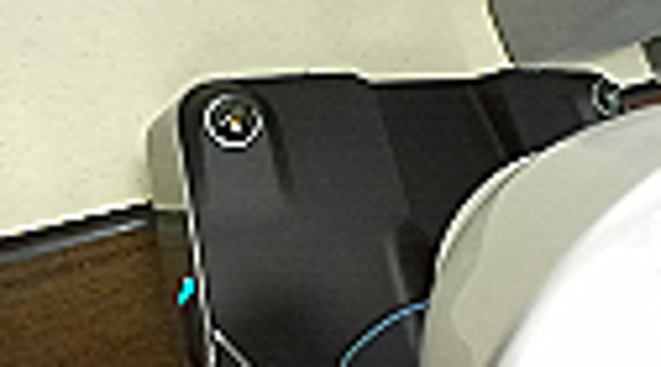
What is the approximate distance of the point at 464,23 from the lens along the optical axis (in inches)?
39.64

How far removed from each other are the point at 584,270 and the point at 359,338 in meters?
0.333

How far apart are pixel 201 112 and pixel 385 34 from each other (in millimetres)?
544

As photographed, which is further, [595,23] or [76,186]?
[595,23]

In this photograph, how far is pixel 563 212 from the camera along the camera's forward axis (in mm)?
136

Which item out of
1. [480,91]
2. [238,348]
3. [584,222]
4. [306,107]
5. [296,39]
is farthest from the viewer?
[296,39]

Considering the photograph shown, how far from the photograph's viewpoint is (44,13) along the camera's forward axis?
0.742m

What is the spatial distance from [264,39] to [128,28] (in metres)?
0.217

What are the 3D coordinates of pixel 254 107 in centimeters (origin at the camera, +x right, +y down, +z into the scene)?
(-7.7, -7.7, 49.1)

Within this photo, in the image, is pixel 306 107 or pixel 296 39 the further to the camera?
pixel 296 39

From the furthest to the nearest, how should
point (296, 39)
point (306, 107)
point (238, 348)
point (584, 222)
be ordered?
1. point (296, 39)
2. point (306, 107)
3. point (238, 348)
4. point (584, 222)

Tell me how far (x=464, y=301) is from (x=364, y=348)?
12.17 inches

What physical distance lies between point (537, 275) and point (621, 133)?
0.202 ft

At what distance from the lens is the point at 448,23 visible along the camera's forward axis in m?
0.990

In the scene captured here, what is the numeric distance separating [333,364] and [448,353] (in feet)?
0.986

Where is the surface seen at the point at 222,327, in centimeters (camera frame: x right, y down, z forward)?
(-9.3, 12.6, 41.8)

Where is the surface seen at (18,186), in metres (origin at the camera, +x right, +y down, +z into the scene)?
(-0.428, 0.004, 0.679)

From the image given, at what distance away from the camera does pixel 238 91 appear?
497 mm

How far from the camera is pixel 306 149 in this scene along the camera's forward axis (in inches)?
19.87

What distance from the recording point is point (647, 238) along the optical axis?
150mm

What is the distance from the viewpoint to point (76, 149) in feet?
2.335

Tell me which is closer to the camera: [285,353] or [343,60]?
[285,353]

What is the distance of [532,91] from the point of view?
65.0cm
